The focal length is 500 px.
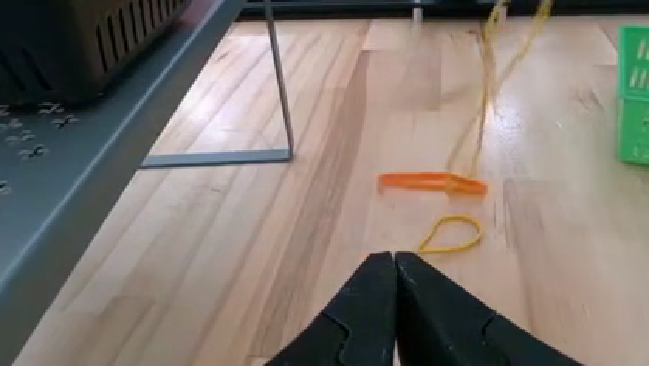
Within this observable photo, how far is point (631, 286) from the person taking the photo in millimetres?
263

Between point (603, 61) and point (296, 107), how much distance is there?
0.32 m

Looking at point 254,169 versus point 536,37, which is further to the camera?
point 536,37

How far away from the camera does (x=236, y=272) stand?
308 millimetres

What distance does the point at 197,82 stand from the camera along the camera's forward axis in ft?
1.81

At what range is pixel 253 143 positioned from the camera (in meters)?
0.43

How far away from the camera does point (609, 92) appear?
17.57 inches

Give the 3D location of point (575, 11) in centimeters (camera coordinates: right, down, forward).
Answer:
(32.3, -22.0, 62.8)

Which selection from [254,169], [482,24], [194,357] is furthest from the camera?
[482,24]

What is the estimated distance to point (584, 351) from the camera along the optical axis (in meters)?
0.23

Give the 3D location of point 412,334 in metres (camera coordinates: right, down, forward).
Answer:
(0.015, 0.026, 0.084)

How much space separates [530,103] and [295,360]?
43.7 cm

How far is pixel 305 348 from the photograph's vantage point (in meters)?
0.07

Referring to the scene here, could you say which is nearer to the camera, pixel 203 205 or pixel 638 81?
pixel 203 205

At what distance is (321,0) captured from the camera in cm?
70.6

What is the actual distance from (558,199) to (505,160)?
0.182ft

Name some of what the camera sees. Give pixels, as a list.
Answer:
- orange band (431, 185)

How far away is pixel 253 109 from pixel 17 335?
0.41 metres
